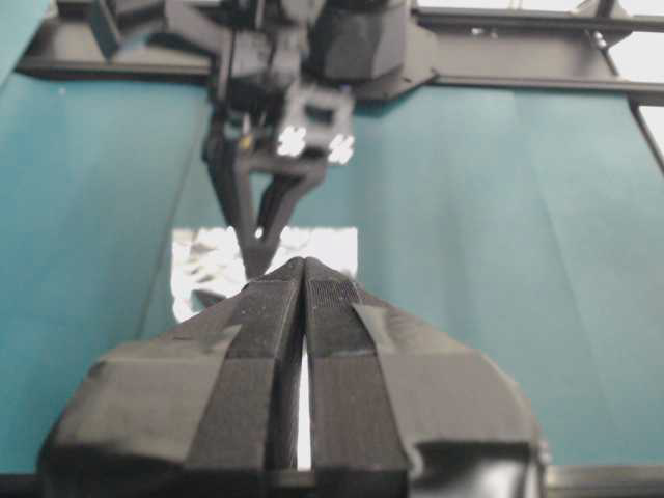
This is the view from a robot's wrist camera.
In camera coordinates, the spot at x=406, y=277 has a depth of 53 centimetres.
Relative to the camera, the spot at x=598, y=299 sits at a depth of 52 centimetres.
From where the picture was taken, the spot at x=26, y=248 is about 54 centimetres away.
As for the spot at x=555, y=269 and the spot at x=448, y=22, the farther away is the spot at x=448, y=22.
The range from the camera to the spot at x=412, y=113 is 70 centimetres.
